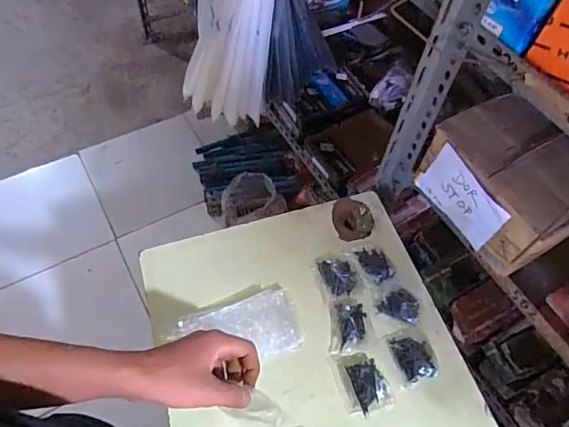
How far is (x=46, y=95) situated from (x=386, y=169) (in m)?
1.571

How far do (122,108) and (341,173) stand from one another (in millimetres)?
1136

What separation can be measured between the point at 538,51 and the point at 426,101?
169 millimetres

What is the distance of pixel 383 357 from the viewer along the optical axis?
2.184 feet

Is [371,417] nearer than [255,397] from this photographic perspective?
No

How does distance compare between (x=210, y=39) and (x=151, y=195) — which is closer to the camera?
(x=210, y=39)

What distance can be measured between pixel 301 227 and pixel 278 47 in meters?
0.423

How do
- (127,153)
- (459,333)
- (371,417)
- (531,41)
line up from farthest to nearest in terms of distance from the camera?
(127,153) → (459,333) → (371,417) → (531,41)

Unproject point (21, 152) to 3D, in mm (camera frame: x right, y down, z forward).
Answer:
(-952, -223, 1753)

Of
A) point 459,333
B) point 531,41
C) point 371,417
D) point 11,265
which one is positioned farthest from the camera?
point 11,265

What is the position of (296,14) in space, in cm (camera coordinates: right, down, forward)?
(2.4, -39.8, 93.7)

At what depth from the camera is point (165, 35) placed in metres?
2.238

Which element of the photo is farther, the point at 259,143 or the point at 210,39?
the point at 259,143

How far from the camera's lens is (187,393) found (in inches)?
18.72

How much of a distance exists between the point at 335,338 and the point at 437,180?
275 mm

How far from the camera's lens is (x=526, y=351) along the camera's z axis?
84.0 centimetres

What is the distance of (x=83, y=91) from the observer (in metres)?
1.964

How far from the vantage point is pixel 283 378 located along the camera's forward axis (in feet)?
2.146

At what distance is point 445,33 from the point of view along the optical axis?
1.873 ft

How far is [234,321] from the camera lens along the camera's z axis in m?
0.662

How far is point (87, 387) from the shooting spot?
0.443m

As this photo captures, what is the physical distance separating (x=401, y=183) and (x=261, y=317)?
34.0cm

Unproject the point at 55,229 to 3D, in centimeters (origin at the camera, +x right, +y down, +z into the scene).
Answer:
(-75.1, 4.9, 160.4)
